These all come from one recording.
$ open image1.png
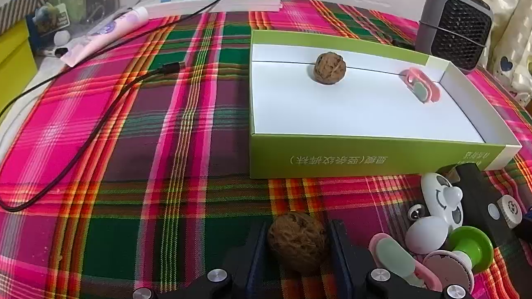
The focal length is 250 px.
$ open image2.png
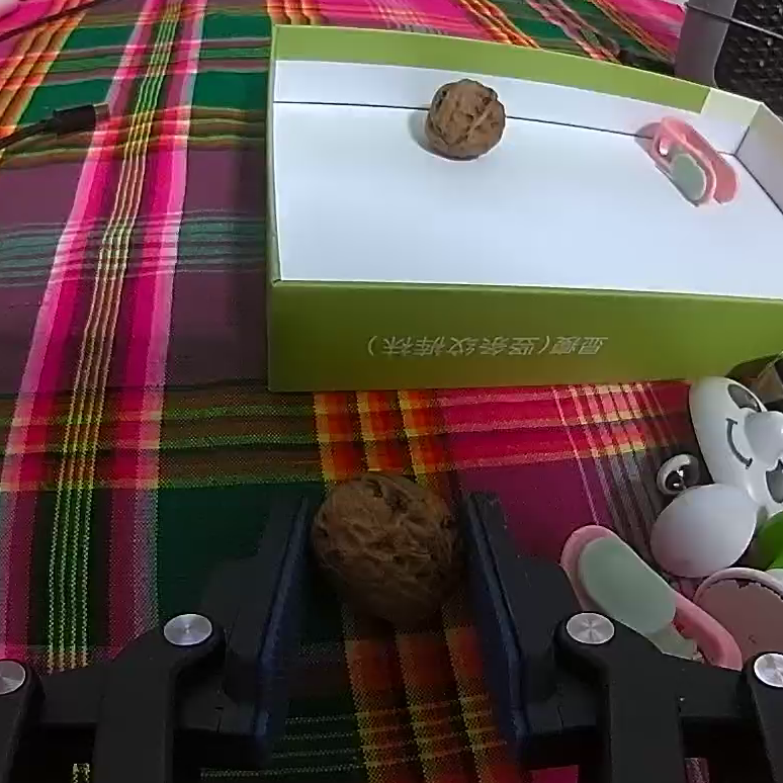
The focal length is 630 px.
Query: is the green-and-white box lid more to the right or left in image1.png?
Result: Right
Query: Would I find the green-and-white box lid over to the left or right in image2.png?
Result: Right
